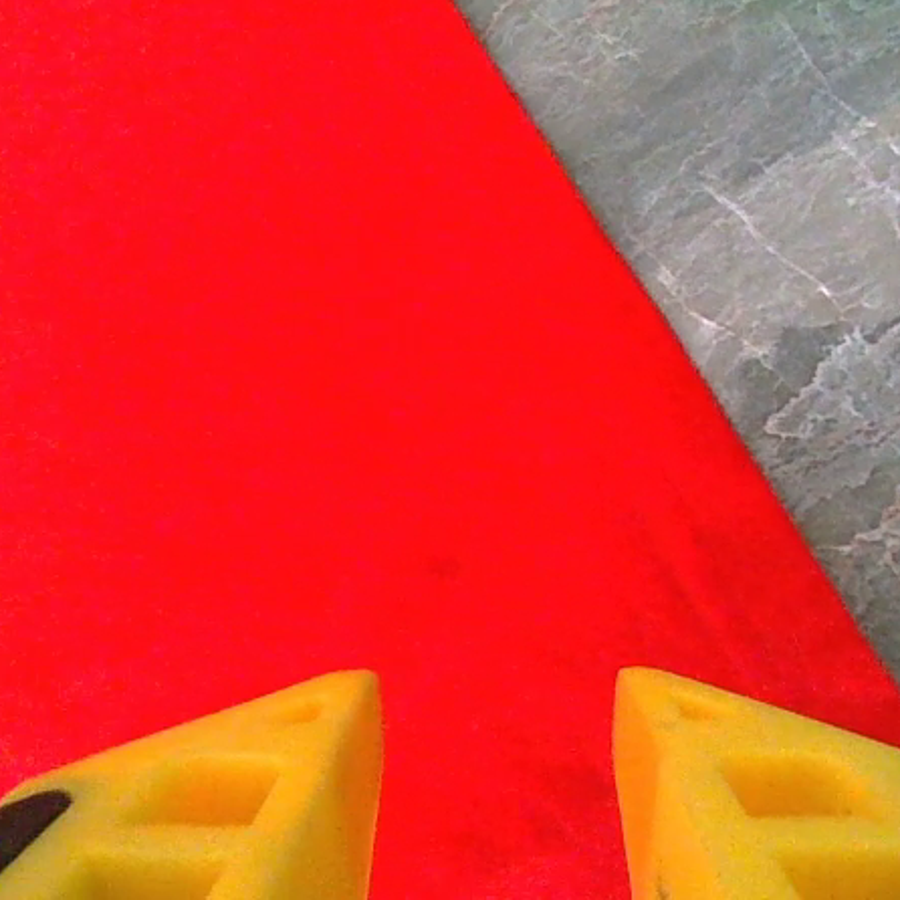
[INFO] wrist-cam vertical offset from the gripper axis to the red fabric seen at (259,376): Up by 0.010 metres.
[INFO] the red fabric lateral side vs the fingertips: Left.
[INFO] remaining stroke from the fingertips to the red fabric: 0.076 metres.
